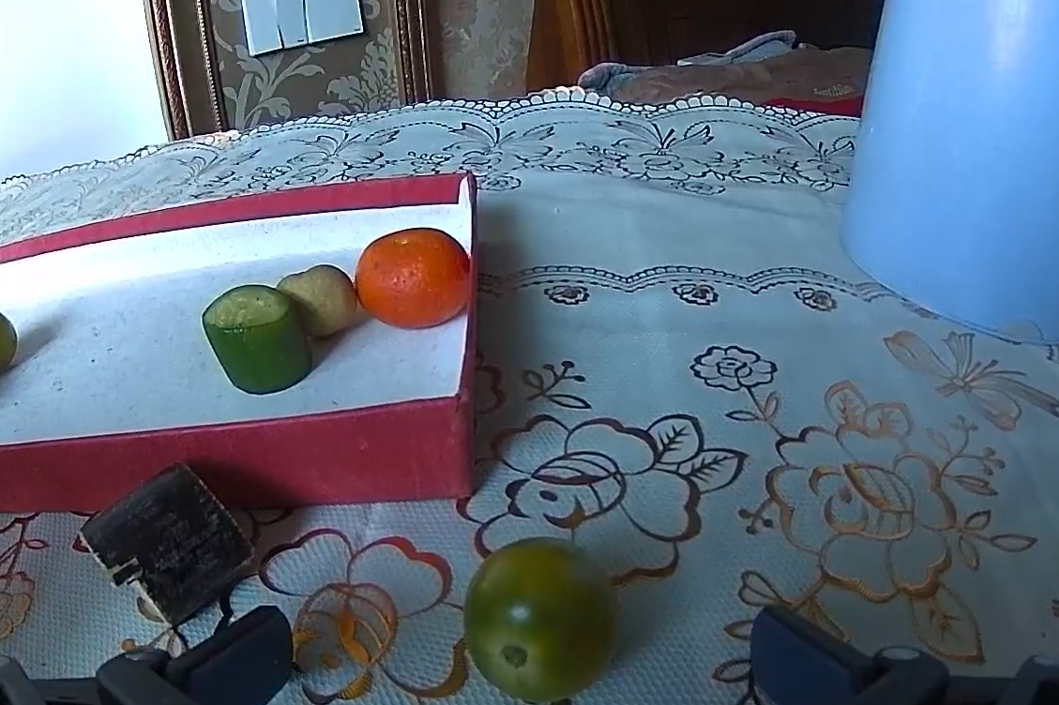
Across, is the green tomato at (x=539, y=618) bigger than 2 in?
No
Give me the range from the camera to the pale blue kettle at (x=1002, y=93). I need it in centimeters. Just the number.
21.0
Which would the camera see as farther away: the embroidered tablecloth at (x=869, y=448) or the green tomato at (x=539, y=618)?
embroidered tablecloth
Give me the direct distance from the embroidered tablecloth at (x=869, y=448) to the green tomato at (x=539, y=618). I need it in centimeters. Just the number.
13.0
